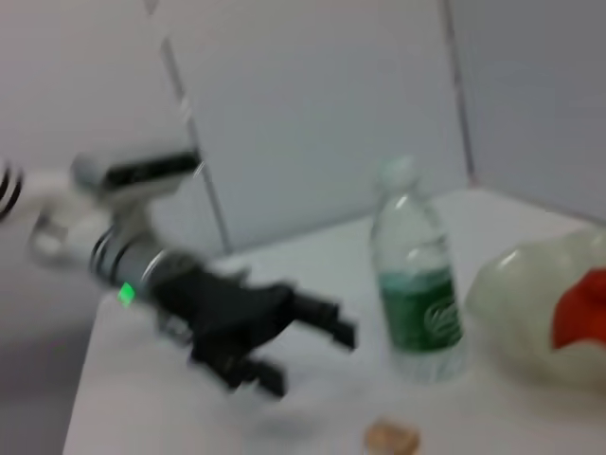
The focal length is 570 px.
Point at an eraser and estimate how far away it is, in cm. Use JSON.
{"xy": [393, 437], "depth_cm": 38.1}
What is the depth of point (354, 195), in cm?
88.7
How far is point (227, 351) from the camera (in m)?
0.36
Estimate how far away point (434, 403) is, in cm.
42.6
